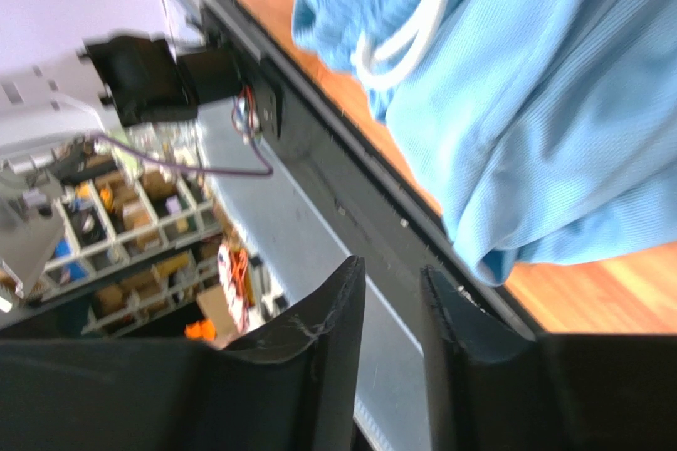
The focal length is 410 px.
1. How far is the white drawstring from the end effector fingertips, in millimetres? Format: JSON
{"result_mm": 93}
